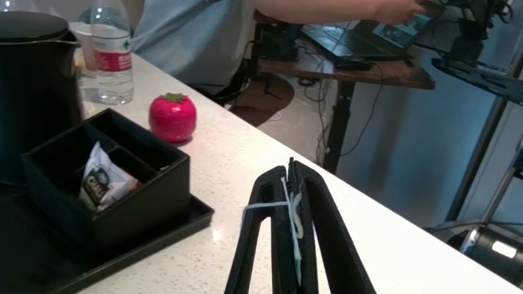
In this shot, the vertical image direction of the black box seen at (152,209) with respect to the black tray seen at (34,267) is up.
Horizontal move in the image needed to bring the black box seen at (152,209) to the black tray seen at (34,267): left.
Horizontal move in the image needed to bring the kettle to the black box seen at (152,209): right.
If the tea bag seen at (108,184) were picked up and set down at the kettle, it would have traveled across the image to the left.
